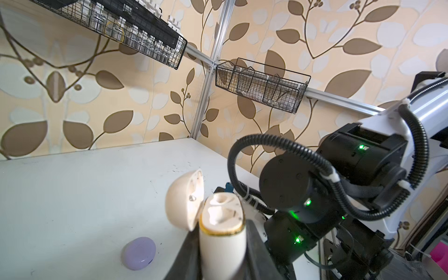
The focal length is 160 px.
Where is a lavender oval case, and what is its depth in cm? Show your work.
Position in the image: (139, 252)
Edges: (128, 242), (149, 263)
Apparent size = √((149 − 128)² + (263 − 242)²) = 30 px
Actual size ≈ 5.1 cm
Distance from the camera = focal length × actual size / apparent size = 160 × 5.1 / 30 = 27.2 cm
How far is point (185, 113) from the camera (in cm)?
85.4
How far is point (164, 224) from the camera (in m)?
0.352
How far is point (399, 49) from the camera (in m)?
0.527
